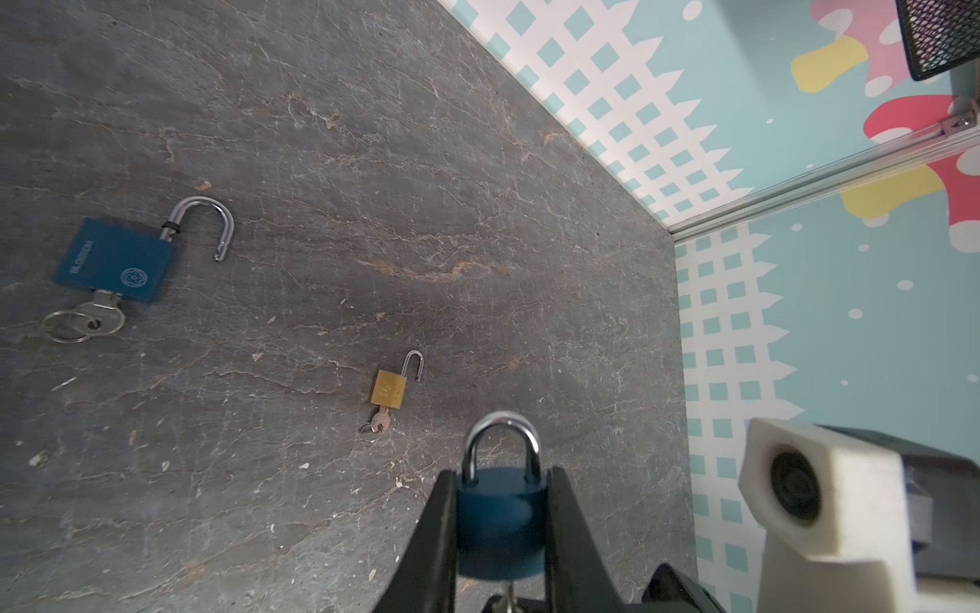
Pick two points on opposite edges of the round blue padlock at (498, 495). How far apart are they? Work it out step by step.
Physical size ≈ 2.1 cm
Opposite edges: (457, 495), (546, 495)
Size in pixels = 546 − 457 = 89 px
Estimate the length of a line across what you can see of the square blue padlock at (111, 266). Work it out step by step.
Physical size ≈ 3.4 cm
Opposite edges: (106, 290), (122, 226)
Size in pixels = √((122 − 106)² + (290 − 226)²) = 66 px
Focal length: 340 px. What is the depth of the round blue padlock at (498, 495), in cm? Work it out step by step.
Distance = focal length × physical size ÷ size in pixels = 340 × 2.1 ÷ 89 = 8.0 cm
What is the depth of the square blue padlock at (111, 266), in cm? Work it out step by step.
Distance = focal length × physical size ÷ size in pixels = 340 × 3.4 ÷ 66 = 17.5 cm
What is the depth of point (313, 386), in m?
0.246
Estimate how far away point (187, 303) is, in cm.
21.1
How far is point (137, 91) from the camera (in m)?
0.217
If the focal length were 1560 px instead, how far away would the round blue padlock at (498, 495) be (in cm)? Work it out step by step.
Distance = focal length × physical size ÷ size in pixels = 1560 × 2.1 ÷ 89 = 36.8 cm
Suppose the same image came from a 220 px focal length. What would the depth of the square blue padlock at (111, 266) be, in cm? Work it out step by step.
Distance = focal length × physical size ÷ size in pixels = 220 × 3.4 ÷ 66 = 11.3 cm
